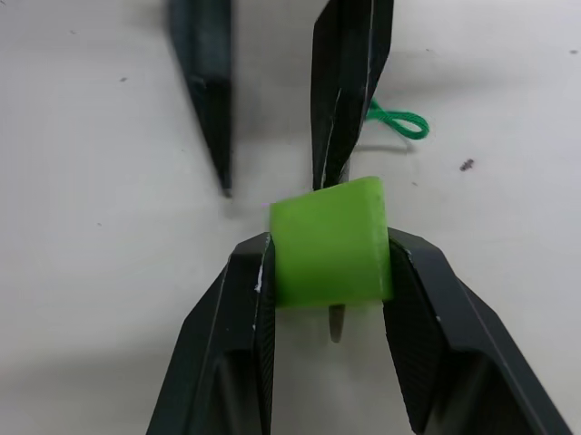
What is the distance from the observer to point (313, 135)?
0.104 m

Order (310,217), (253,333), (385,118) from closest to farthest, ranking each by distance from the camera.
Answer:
(253,333)
(310,217)
(385,118)

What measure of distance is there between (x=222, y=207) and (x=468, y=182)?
0.273 ft

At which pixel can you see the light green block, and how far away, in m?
[330, 239], 0.082 m

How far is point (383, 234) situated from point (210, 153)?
51 mm

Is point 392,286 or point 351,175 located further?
point 351,175

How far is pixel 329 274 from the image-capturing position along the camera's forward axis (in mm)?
81

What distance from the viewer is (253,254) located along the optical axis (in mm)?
78

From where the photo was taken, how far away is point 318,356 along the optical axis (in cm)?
9.0

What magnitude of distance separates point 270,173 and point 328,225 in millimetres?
33

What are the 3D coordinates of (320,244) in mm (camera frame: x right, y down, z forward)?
(7, 7, 83)

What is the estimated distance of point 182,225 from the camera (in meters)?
0.102

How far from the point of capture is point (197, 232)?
102 millimetres

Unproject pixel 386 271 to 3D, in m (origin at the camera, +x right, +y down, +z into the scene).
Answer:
(0.021, 0.012, 0.077)

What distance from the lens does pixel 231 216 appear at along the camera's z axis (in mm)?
104

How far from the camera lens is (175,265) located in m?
0.099

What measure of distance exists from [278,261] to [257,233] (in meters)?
0.019

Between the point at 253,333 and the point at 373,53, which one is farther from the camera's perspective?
the point at 373,53
